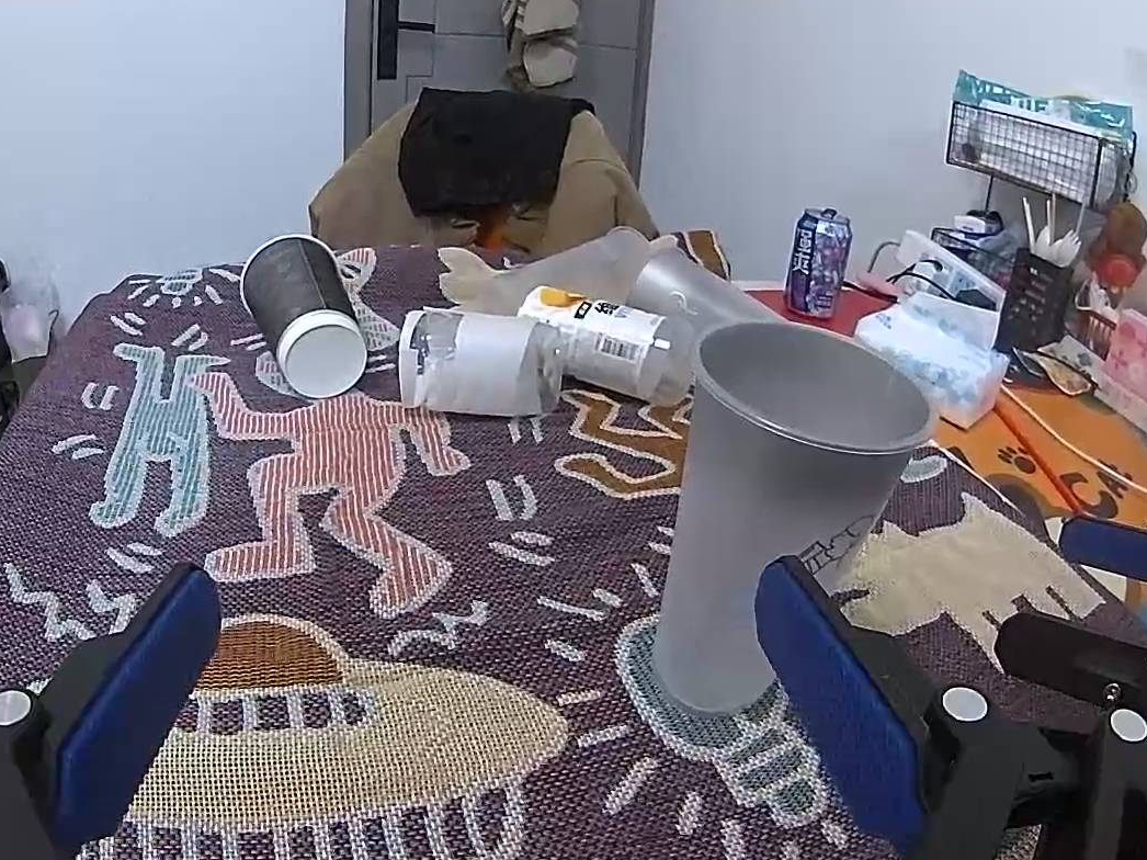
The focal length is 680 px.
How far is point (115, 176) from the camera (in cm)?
157.9
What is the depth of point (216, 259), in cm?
177.0
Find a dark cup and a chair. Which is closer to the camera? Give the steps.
Dark cup: pixel (305, 317), depth: about 44.7 cm
Chair: pixel (486, 169), depth: about 109.6 cm
Comparison: 44.7 < 109.6
Answer: dark cup
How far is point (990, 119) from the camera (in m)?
0.683
